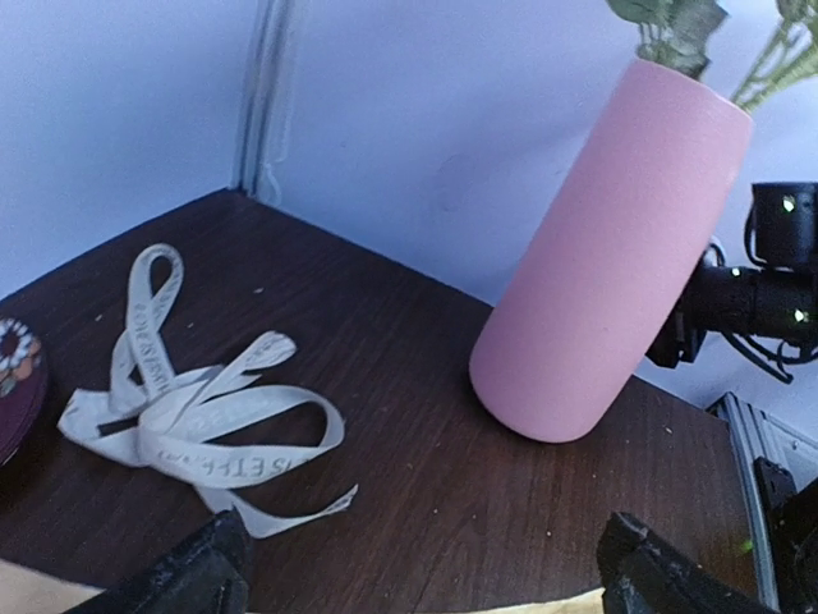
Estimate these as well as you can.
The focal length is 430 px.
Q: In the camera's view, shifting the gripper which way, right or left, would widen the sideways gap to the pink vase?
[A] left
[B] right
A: A
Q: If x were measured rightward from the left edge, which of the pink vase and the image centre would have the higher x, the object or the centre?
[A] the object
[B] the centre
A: A
